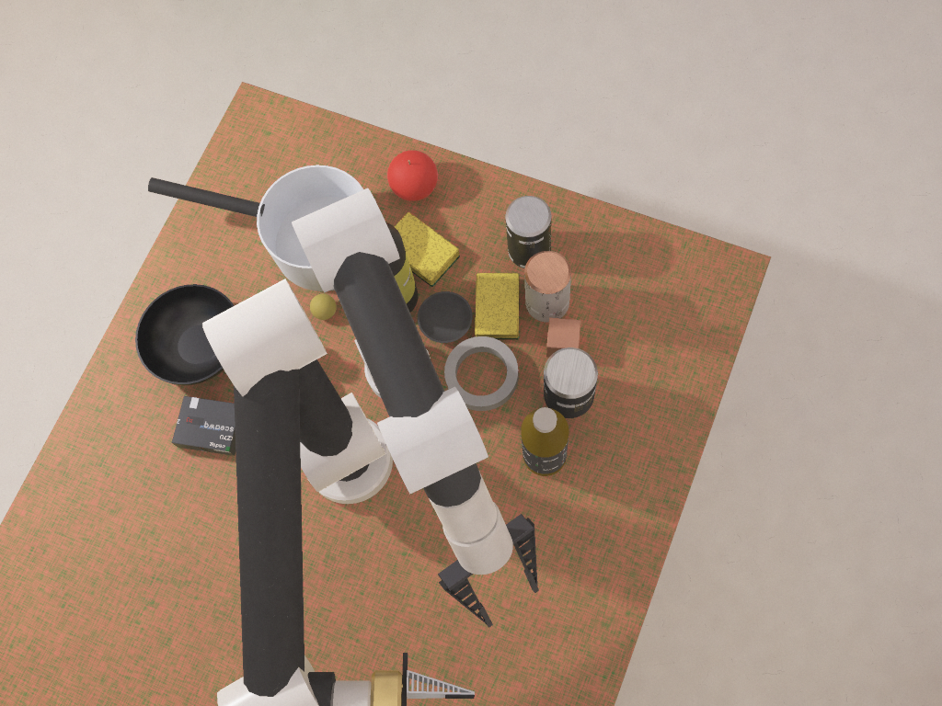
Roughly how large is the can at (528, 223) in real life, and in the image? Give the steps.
Real span ≈ 9.7 cm
Edges: (528, 196), (528, 259)
Span in the image = 259 - 196 = 63 px
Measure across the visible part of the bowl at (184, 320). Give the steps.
Real span ≈ 15.2 cm
Edges: (174, 383), (190, 284)
Span in the image = √((190 - 174)² + (383 - 284)²) = 100 px
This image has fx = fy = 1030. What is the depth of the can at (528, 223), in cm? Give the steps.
Distance from the camera = focal length · real span / span in the image = 1030 · 9.7 / 63 = 158.6 cm
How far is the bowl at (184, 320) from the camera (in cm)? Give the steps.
Distance from the camera = focal length · real span / span in the image = 1030 · 15.2 / 100 = 156.6 cm
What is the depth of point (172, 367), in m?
1.563
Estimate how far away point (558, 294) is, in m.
1.458
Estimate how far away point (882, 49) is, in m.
2.625
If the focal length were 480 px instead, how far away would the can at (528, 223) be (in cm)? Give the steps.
Distance from the camera = focal length · real span / span in the image = 480 · 9.7 / 63 = 73.9 cm
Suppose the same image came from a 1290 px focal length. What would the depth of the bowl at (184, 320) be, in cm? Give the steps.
Distance from the camera = focal length · real span / span in the image = 1290 · 15.2 / 100 = 196.1 cm
